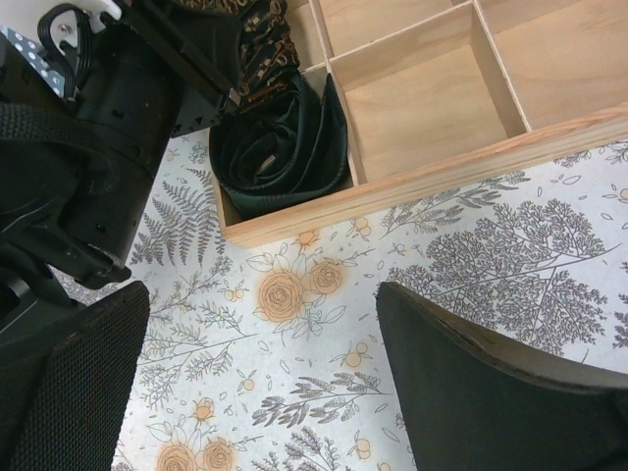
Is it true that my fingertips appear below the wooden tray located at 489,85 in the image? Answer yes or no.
yes

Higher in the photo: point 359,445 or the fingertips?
the fingertips

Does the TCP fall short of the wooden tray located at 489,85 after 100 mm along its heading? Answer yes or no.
yes

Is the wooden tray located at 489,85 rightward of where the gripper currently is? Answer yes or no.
yes

